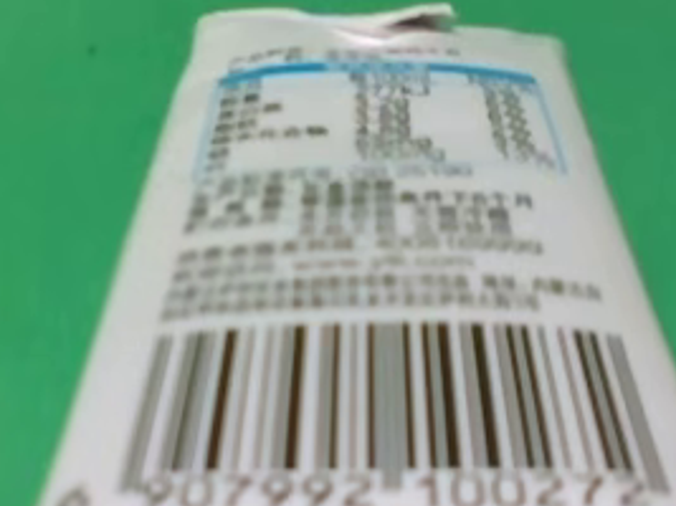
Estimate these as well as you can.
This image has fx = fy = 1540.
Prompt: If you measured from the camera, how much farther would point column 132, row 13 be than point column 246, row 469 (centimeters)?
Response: The depth of point column 132, row 13 minus the depth of point column 246, row 469 comes out to 13 cm.

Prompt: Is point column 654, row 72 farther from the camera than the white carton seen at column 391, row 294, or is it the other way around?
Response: Of point column 654, row 72 and the white carton seen at column 391, row 294, the more distant from the viewpoint is point column 654, row 72.

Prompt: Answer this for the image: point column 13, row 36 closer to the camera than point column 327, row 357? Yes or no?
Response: No

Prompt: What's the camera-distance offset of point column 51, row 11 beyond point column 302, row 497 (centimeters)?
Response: The depth of point column 51, row 11 minus the depth of point column 302, row 497 comes out to 13 cm.

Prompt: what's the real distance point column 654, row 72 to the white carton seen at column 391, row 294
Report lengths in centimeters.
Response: The 3D distance between point column 654, row 72 and the white carton seen at column 391, row 294 comes to 14 cm.

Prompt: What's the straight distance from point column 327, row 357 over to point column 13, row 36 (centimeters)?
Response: The distance from point column 327, row 357 to point column 13, row 36 is 14 cm.

